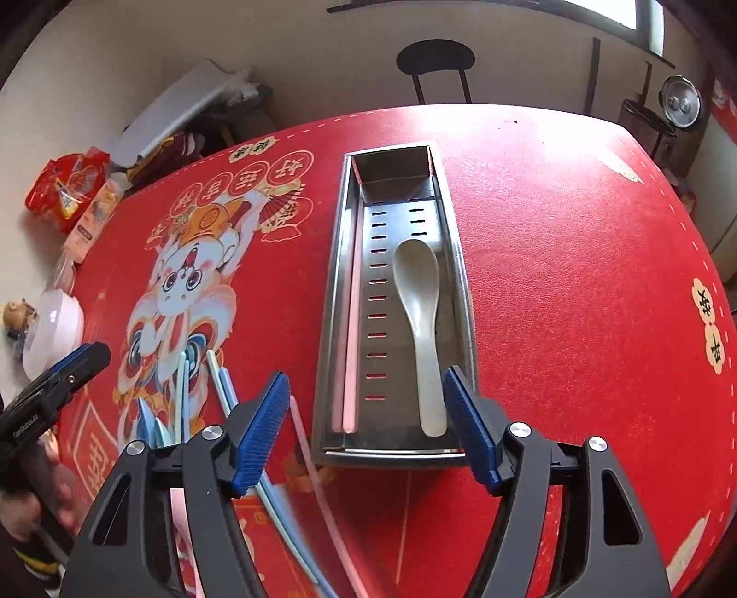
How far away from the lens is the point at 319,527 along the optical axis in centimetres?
15.9

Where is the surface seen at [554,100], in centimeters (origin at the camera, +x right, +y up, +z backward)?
(82.2, 88.5, -76.4)

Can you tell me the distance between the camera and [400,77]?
839mm

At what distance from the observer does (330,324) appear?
186 mm

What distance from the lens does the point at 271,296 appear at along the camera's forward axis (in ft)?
0.856

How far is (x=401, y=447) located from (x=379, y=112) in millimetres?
463

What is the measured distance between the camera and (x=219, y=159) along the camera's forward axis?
45.0 cm

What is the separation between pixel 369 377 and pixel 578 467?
0.161 metres

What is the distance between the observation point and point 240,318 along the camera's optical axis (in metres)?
0.258

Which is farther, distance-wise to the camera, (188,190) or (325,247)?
(188,190)

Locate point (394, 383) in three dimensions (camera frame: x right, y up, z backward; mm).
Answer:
(22, -55, -198)

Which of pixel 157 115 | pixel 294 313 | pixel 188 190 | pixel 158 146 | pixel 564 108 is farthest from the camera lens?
pixel 564 108

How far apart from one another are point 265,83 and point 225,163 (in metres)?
0.800

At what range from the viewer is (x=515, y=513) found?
0.043 meters

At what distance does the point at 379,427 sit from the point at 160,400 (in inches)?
9.36

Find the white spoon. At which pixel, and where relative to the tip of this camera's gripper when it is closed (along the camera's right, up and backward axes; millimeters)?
(417, 294), offset (39, 46, -80)

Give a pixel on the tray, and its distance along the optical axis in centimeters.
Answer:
[338, 275], 20.5 centimeters

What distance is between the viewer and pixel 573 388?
0.161m

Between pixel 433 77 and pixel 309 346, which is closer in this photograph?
pixel 309 346
